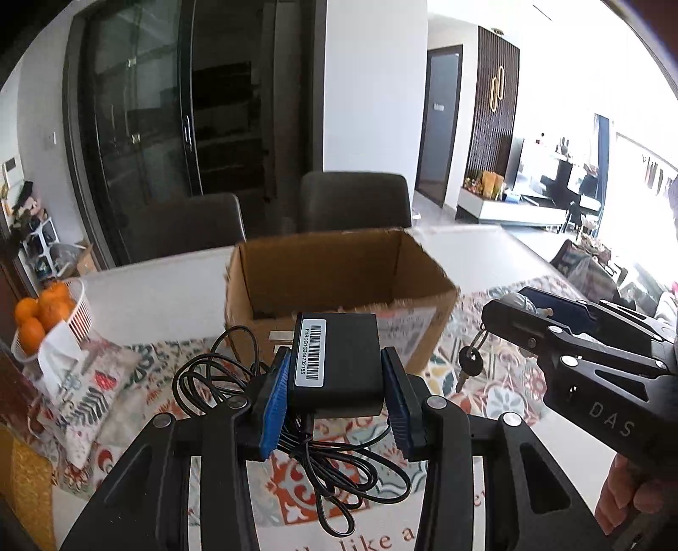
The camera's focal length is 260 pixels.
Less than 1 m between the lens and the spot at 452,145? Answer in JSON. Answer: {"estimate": false}
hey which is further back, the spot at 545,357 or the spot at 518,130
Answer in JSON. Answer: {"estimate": "spot at 518,130"}
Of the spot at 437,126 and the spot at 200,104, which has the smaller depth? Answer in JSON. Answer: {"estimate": "spot at 200,104"}
